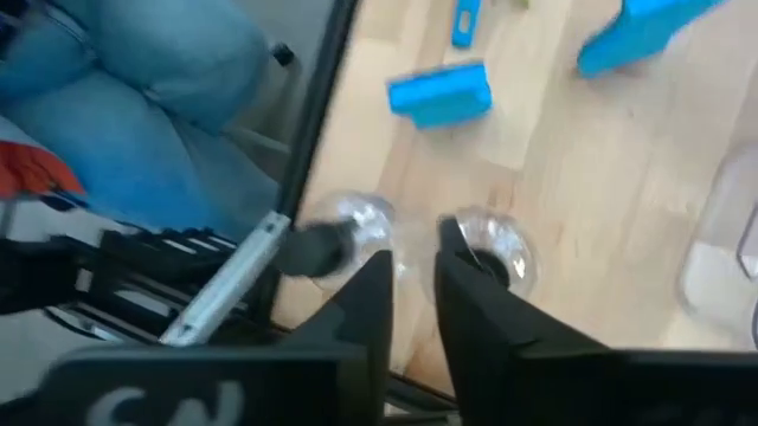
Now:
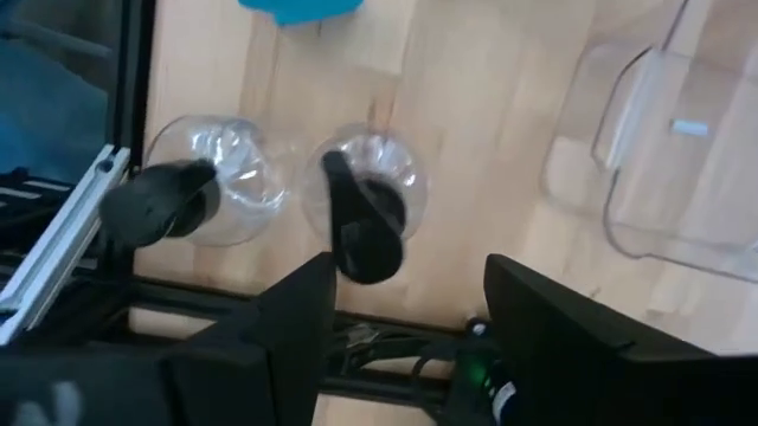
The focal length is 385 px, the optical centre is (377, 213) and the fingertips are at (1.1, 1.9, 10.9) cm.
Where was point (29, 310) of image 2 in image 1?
[201, 329]
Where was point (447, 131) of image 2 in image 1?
[567, 226]
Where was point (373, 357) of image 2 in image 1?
out of view
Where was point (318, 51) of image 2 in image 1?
[449, 150]
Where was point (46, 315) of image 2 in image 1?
[209, 337]
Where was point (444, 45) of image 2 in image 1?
[567, 147]
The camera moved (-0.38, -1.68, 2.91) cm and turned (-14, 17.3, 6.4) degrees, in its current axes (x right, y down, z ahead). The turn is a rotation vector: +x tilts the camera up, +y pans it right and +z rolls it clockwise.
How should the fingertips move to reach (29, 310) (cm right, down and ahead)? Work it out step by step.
Same point in image 1: (201, 329)
Lens distortion: small
Corrected for the turn = (201, 329) rotated by (14, -17.3, -6.4) degrees = (60, 273)
Shift in y = 273 - 310 = -37 px
Pixels from centre = 273 - 213 = 60 px
Depth = (focal length · move down - pixels from centre · move ahead) / shift = (385 · (-1.68) - 60 · 2.91) / (-37) = (-646.8 - 174.6) / (-37) = -821.4 / (-37) = 22.2 cm
Right of the camera ≈ -20.4 cm
Down from the camera ≈ 5.7 cm
Offset = (right, down, depth) - fingertips = (-20.4, 5.7, 22.2) - (1.1, 1.9, 10.9) = (-21.5, 3.8, 11.3) cm
Between the fingers? no
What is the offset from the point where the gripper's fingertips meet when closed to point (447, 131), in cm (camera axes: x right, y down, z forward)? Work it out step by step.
Same point in image 1: (567, 226)
Lens distortion: small, but the point shifts too little to triangulate reliably
Depth ≈ 31.5 cm
Right of the camera = (x - centre x) · depth / focal length = (447 - 377) · 31.5 / 385 = 5.7 cm
Down from the camera = (y - centre y) · depth / focal length = (131 - 213) · 31.5 / 385 = -6.7 cm
Offset = (right, down, depth) - fingertips = (5.7, -6.7, 31.5) - (1.1, 1.9, 10.9) = (4.6, -8.6, 20.6) cm
Between the fingers? no
